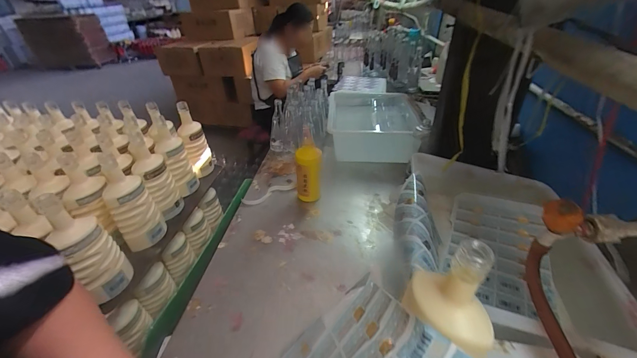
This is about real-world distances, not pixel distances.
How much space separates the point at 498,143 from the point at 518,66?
0.113 meters

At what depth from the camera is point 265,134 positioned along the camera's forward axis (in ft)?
5.662

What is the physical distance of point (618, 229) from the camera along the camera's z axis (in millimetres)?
397

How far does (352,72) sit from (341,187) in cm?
78.7

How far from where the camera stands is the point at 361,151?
110.3 cm

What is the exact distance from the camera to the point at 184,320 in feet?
1.906

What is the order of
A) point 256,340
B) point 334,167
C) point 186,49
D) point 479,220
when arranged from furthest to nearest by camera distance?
point 186,49
point 334,167
point 479,220
point 256,340

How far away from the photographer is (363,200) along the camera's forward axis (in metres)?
0.926

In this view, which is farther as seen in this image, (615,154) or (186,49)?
(186,49)

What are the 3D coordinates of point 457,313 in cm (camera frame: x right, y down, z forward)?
(14.0, 13.7, 28.6)

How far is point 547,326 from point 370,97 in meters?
1.118

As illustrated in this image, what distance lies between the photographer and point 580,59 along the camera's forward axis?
31.7cm

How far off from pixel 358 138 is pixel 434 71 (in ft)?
2.660

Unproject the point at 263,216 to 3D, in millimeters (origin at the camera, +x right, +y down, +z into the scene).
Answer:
(-167, 112, 855)

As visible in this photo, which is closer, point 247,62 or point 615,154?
point 615,154

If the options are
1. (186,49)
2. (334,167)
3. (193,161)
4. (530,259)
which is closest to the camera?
(530,259)

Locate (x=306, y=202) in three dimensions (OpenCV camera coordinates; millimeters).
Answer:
(-40, 76, 903)

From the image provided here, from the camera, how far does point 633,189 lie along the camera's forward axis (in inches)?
22.10

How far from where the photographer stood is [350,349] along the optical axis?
37.6 centimetres

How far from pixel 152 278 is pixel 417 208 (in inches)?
27.56

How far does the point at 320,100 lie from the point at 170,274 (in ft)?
2.667

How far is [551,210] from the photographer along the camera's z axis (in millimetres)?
398
